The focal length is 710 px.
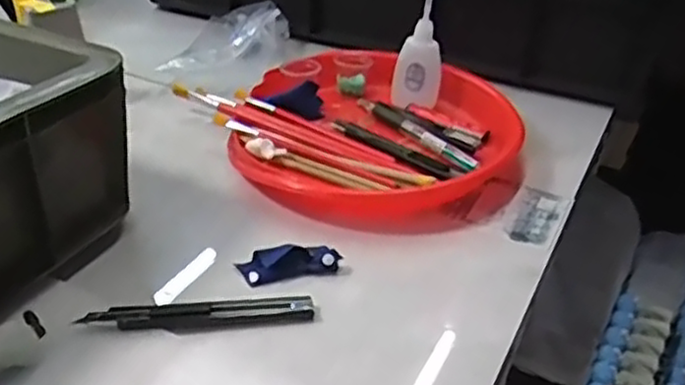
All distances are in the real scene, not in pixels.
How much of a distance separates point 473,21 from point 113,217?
41.4cm

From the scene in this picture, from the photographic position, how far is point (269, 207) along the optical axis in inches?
21.46

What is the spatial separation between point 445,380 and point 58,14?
1.440 ft

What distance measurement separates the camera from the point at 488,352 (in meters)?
0.424

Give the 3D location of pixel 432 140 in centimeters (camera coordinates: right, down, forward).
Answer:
(7.6, -4.4, 60.1)

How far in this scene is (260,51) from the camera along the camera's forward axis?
770 mm

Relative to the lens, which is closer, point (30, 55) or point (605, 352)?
point (30, 55)

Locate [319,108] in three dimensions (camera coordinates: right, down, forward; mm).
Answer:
(-21, -77, 660)

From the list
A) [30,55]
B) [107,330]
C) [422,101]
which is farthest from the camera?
[422,101]

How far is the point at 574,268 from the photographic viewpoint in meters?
0.745

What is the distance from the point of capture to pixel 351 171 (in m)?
0.576

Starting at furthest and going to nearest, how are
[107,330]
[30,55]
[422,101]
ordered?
[422,101]
[30,55]
[107,330]

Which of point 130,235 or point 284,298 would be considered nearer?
point 284,298

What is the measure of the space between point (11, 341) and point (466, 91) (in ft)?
1.488

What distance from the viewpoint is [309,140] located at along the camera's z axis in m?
0.598

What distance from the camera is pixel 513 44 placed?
74.1cm

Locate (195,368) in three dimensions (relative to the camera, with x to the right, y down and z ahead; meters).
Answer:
(-0.083, 0.099, 0.398)

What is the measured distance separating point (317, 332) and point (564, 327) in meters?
0.348

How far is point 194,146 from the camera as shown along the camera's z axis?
0.622m

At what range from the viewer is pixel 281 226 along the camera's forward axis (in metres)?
0.524

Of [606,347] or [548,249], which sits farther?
[606,347]

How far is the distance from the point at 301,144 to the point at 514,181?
17.9 cm

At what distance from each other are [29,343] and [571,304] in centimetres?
51.9
